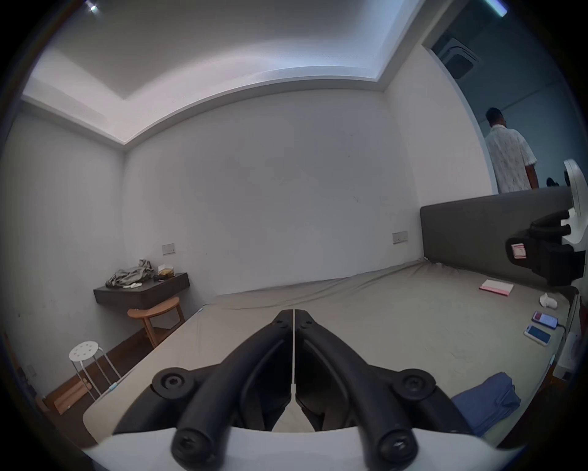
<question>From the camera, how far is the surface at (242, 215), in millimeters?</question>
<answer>1408 mm, roughly.</answer>
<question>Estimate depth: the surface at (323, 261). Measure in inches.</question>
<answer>Its depth is about 56.0 in.</answer>
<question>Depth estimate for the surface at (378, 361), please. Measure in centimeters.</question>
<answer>It's about 44.2 cm away.</answer>
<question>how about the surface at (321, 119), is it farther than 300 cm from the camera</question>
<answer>no</answer>
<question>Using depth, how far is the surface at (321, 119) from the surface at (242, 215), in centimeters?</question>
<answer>My estimate is 114.6 cm.</answer>
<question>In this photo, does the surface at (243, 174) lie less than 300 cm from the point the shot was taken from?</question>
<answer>yes</answer>
